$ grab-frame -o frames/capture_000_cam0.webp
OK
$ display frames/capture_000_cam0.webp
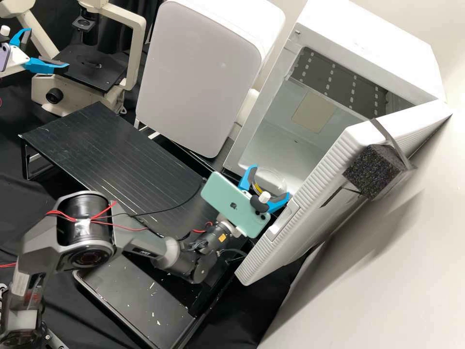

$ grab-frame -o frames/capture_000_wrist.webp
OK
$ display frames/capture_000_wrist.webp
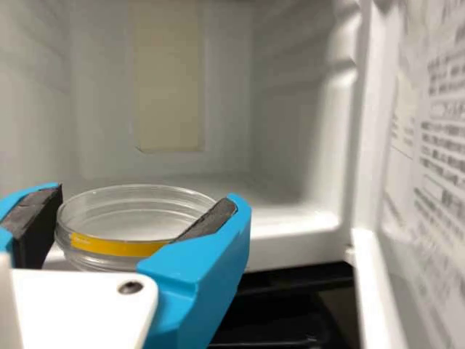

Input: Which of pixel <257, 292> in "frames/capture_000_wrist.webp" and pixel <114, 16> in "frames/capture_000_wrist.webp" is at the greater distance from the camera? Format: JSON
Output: {"value": "pixel <114, 16> in \"frames/capture_000_wrist.webp\""}
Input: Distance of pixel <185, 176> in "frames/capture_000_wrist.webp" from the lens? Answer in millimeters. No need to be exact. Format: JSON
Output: {"value_mm": 485}
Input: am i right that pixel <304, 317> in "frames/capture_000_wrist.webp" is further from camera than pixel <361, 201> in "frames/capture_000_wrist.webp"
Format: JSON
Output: {"value": true}
